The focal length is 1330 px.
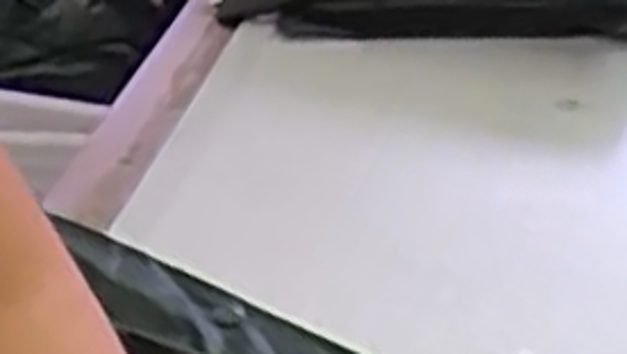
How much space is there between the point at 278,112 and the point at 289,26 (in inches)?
3.07

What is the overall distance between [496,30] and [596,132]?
0.407ft

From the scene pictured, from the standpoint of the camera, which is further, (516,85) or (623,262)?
(516,85)

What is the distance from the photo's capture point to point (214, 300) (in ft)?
2.225

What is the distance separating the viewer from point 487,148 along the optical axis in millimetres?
823

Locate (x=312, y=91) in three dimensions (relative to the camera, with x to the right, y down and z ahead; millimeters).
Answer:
(-1, -56, 882)

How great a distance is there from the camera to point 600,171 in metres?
0.790

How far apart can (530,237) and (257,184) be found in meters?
0.177

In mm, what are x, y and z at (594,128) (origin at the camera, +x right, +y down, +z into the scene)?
(174, -30, 816)

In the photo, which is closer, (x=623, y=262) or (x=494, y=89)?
(x=623, y=262)

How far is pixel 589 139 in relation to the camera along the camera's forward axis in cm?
81.1

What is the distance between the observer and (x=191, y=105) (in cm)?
85.1

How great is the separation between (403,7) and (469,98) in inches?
3.31

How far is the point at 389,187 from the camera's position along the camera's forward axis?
795 millimetres

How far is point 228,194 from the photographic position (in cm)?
81.7

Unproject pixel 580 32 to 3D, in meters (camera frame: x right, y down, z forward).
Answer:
(0.179, -0.097, 0.880)

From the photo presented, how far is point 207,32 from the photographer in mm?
924

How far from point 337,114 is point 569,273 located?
0.218 meters

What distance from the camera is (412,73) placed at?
0.894 m

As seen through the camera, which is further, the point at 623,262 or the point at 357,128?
the point at 357,128

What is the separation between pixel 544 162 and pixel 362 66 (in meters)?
0.159
